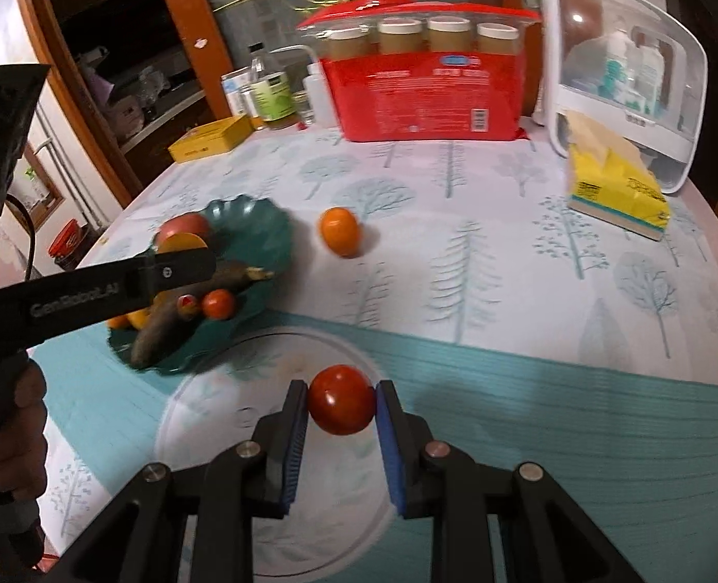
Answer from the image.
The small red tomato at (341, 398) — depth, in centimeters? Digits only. 11.0
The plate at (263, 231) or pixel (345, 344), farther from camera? plate at (263, 231)
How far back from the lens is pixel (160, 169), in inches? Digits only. 48.6
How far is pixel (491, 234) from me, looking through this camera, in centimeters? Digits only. 29.1
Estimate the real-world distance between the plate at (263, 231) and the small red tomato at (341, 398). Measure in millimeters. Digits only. 265
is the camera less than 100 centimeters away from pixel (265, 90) Yes.
